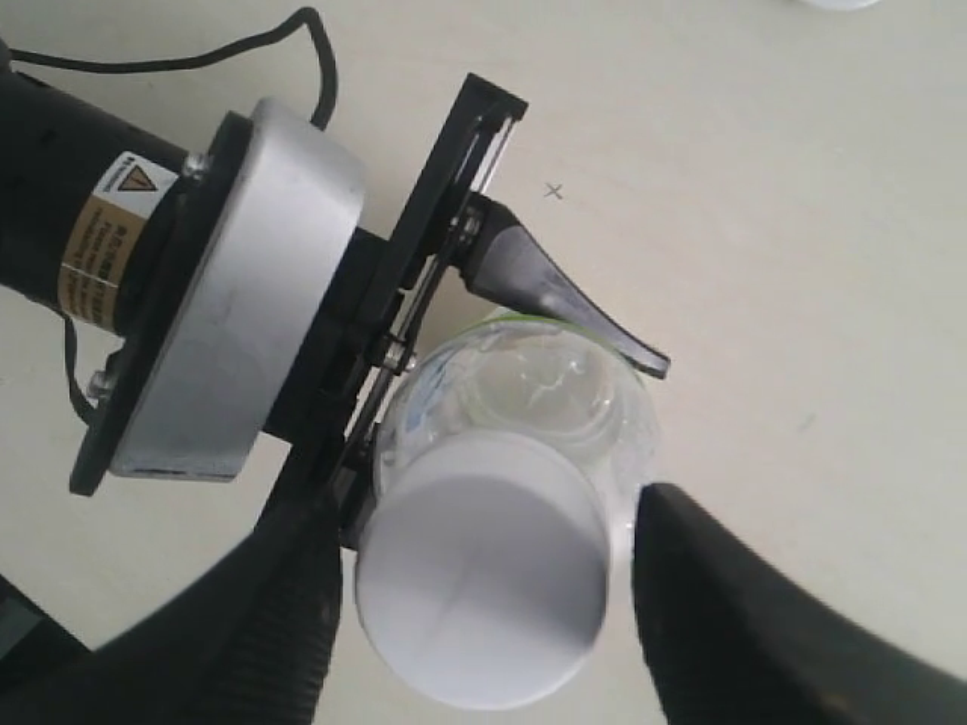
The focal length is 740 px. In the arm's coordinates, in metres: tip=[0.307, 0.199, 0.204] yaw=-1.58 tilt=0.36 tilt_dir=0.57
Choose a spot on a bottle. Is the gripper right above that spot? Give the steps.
Bottle: pixel (515, 444)
Spot straight below the gripper: (490, 542)
Error right in the image ≈ 0.004 m
Error up in the image ≈ 0.015 m
Image right, in the arm's axes = (cos(yaw), sin(yaw)) = (cos(-1.58), sin(-1.58)) = (-0.009, -1.000)
Image up, in the arm's axes = (-sin(yaw), cos(yaw)) = (1.000, -0.009)
Move = error right × image right + error up × image up = 0.004 × (-0.009, -1.000) + 0.015 × (1.000, -0.009) = (0.015, -0.004) m
New position = tip + move = (0.307, 0.199) + (0.015, -0.004) = (0.322, 0.195) m
Distance to move = √(0.015² + (-0.004)²) = 0.016 m
Lined up (within 0.02 m)? 0.016 < 0.02, so yes
